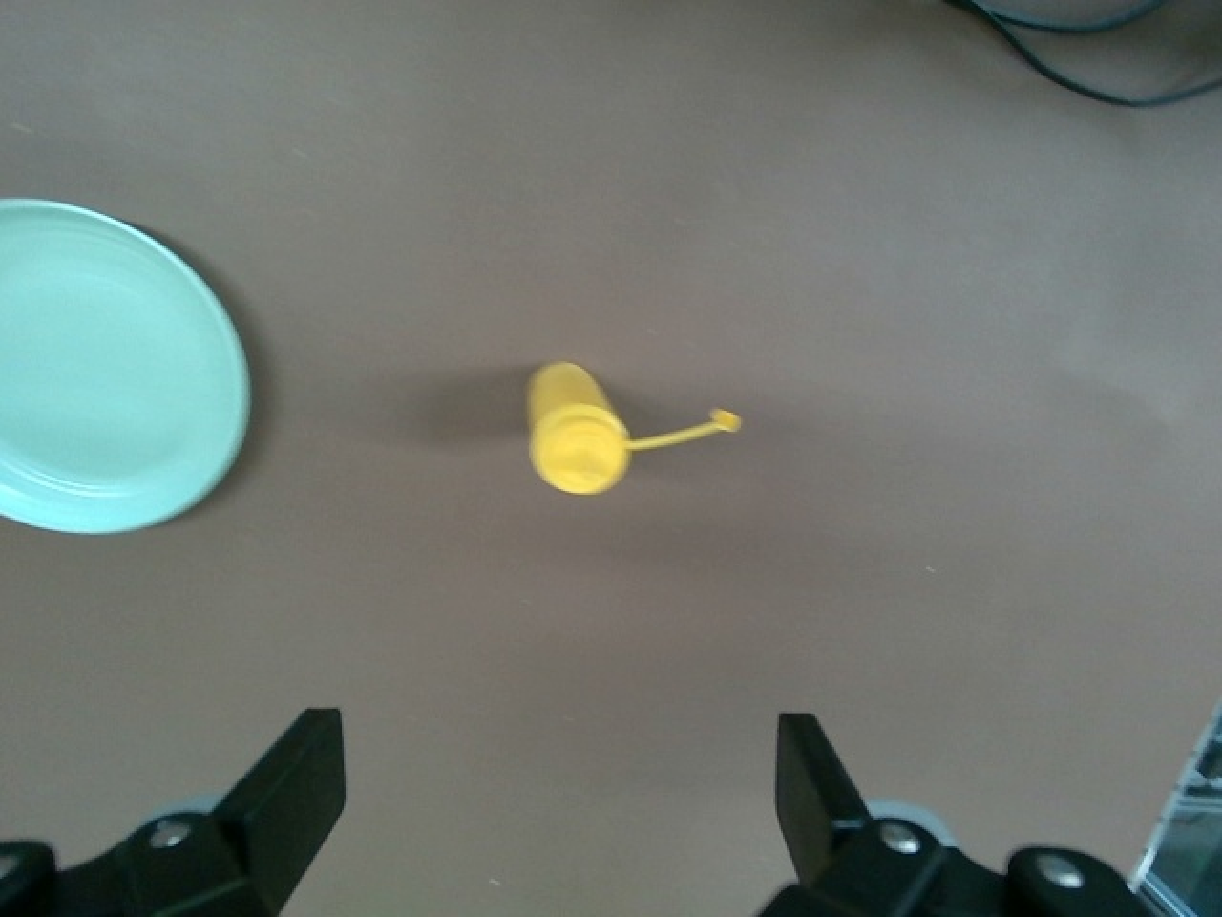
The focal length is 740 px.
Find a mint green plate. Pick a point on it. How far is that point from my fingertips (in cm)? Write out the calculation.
Where the fingertips would meet: pixel (567, 730), depth ≈ 16.4 cm
Mint green plate: pixel (125, 383), depth ≈ 45.6 cm
Forward = object depth - fingertip depth = 45.6 - 16.4 = 29.2 cm
Right of the fingertips ≈ -29.5 cm
Down from the fingertips ≈ -10.9 cm
Total distance = sqrt(forward^2 + right^2 + down^2) = sqrt(29.2^2 + (-29.5)^2 + (-10.9)^2) = 42.9 cm
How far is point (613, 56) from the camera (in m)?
0.449
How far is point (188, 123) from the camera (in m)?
0.425
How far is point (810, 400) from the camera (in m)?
0.535
